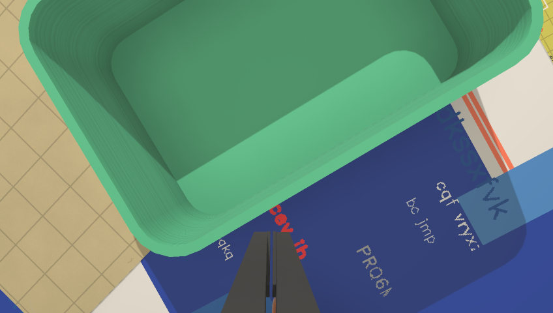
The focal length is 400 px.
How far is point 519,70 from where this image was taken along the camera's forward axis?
0.25m

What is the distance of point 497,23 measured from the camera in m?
0.20

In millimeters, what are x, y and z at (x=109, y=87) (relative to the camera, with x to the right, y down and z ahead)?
(-101, -42, 244)

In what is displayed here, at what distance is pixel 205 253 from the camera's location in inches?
10.46

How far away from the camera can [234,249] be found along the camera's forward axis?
264 mm

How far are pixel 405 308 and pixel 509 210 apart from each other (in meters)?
0.09

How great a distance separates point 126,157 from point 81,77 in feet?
0.16

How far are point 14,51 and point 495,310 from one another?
354mm

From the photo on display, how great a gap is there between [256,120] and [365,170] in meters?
0.08

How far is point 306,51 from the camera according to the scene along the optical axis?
253 millimetres

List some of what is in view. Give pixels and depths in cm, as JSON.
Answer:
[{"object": "bin", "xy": [252, 93], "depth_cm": 25.6}]

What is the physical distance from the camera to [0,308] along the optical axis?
10.85 inches

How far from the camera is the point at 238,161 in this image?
0.847 feet

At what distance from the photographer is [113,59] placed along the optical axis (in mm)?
260

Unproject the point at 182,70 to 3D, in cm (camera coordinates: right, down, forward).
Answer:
(-6.0, -5.5, 25.8)
